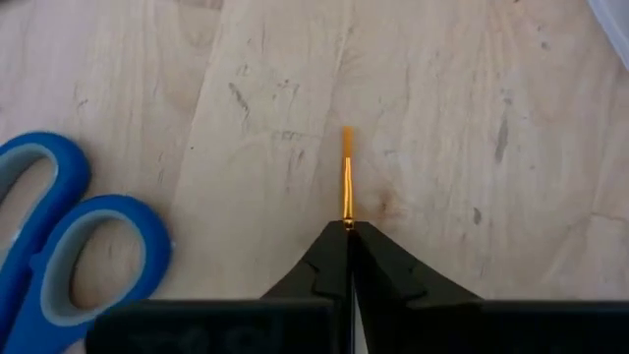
The thin orange stick seen at column 347, row 220 sits 8.8 centimetres from the camera.
The estimated depth of the point at column 239, row 23 from the camera is 8.5 centimetres.
The camera depth at the point at column 430, row 191 is 8.7 centimetres.
The distance between the lens and the point at column 171, row 64 is 8.5 centimetres.
